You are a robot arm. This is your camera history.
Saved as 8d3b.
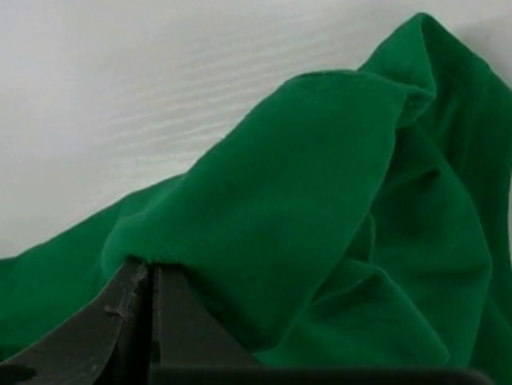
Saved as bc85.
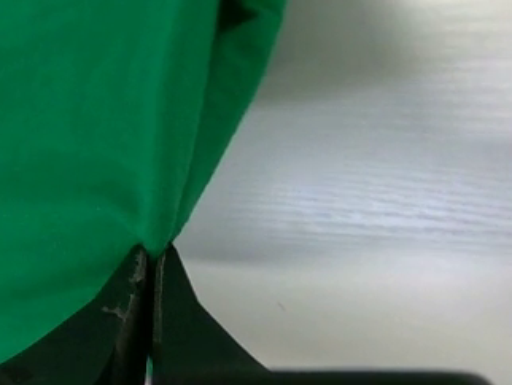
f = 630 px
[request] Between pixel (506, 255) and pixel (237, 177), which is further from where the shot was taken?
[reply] Pixel (237, 177).
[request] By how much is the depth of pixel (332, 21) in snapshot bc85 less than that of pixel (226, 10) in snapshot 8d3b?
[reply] 74 millimeters.
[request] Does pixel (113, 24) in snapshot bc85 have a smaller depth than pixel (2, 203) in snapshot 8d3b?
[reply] Yes.
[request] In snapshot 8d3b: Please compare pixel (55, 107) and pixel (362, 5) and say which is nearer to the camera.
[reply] Pixel (362, 5).
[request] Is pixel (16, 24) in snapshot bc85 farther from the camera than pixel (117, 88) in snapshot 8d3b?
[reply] No.
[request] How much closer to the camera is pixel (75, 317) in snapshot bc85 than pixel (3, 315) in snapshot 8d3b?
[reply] 247 millimeters.
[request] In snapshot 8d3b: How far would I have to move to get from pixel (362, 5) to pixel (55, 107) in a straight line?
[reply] About 177 millimeters.
